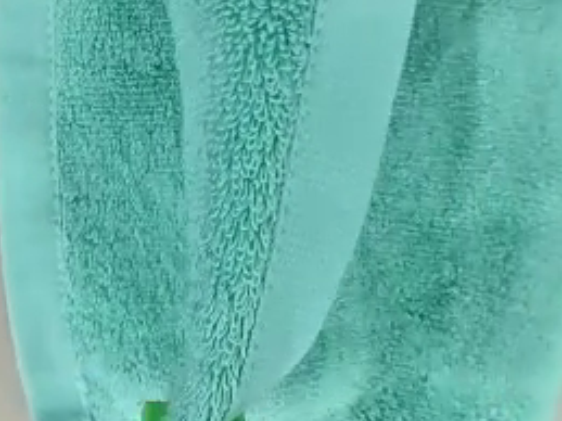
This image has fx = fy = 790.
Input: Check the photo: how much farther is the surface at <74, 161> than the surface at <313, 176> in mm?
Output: 39
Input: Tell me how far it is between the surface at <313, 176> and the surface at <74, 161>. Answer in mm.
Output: 70
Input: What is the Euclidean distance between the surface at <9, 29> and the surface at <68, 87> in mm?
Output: 21
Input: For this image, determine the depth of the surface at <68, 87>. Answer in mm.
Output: 186
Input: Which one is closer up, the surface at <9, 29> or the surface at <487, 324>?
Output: surface at <9, 29>
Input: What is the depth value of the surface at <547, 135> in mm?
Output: 200
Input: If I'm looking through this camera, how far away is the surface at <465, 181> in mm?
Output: 200
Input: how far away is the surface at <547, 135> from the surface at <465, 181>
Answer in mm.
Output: 26
